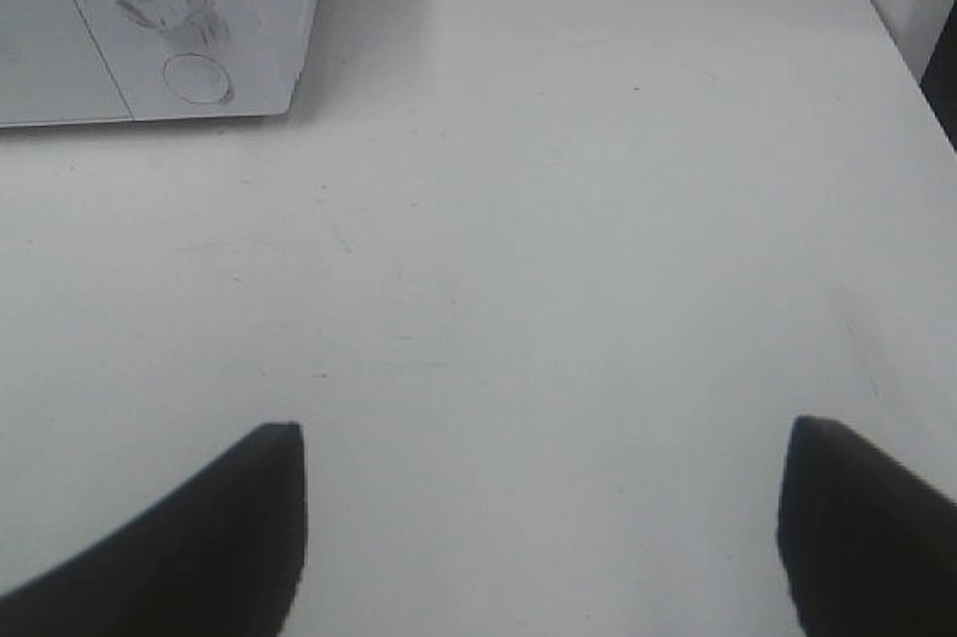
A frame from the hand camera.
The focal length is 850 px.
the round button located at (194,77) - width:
3.6 cm
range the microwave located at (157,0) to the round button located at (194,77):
6.3 cm
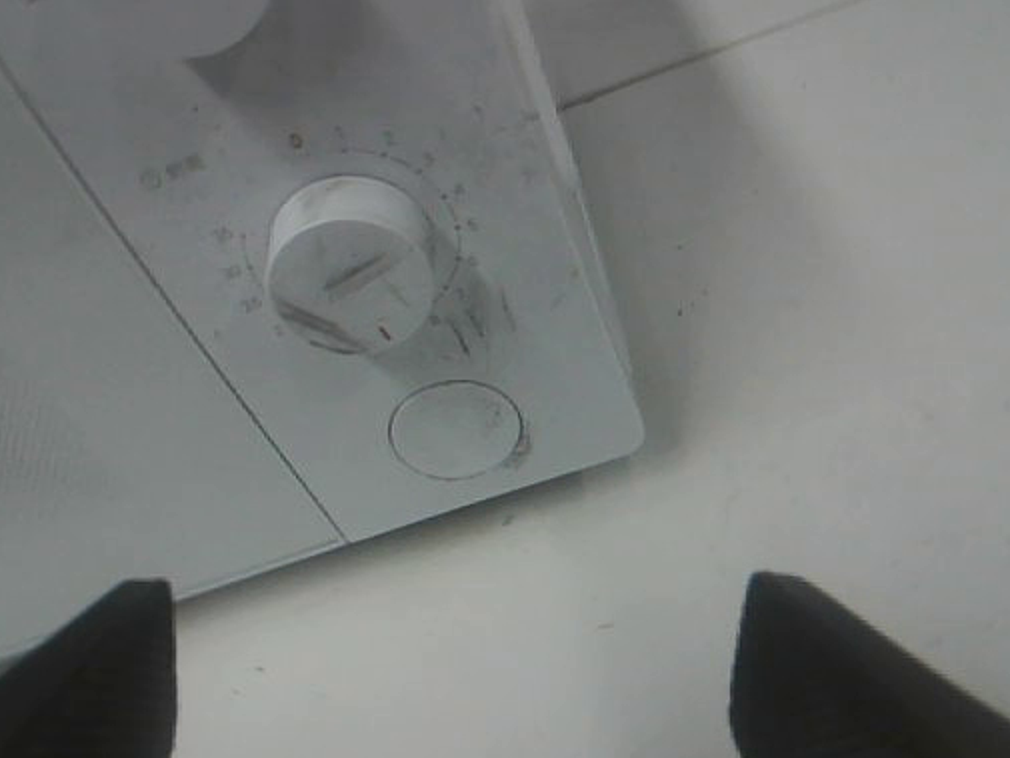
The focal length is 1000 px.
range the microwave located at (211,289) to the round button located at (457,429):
7.4 cm
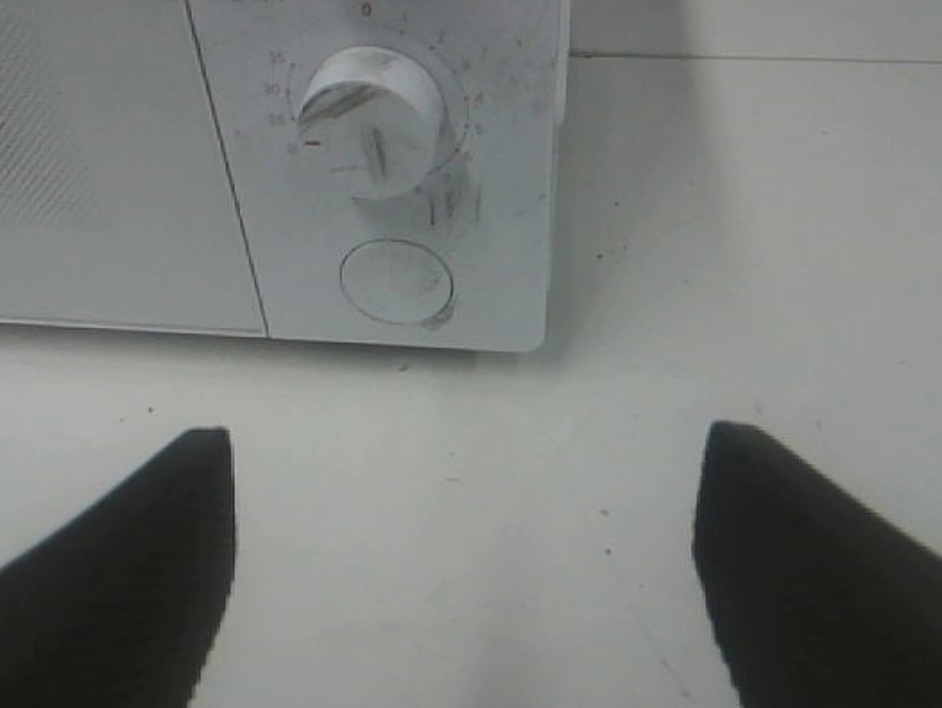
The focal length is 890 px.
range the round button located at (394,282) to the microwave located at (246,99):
7.3 cm
